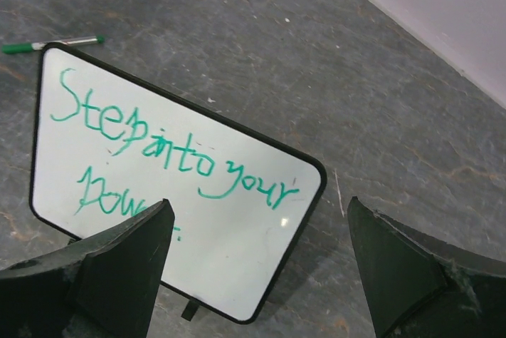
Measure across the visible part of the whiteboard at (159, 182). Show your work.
Physical size ≈ 29.5 cm
Edges: (36, 120), (291, 248)
Size in the image = sqrt((291 - 36)^2 + (248 - 120)^2) = 285 px
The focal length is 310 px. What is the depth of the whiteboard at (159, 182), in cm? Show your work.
Distance = focal length * physical size / size in the image = 310 * 29.5 / 285 = 32.1 cm
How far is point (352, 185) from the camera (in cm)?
43.4
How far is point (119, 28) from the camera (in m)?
0.493
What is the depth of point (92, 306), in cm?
8.1
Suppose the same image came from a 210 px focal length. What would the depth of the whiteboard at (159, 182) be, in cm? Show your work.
Distance = focal length * physical size / size in the image = 210 * 29.5 / 285 = 21.7 cm
